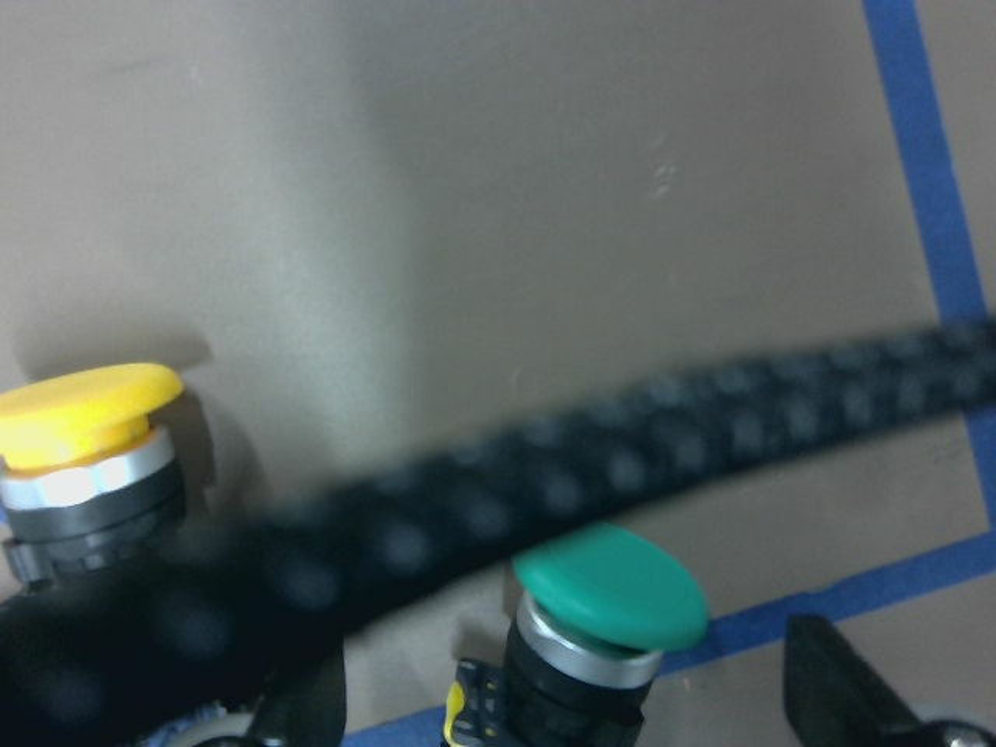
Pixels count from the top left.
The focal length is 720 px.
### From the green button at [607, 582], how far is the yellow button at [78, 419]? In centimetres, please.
10.0

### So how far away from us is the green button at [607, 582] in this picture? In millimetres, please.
138

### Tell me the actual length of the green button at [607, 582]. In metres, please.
0.036

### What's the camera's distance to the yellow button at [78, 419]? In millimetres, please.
126

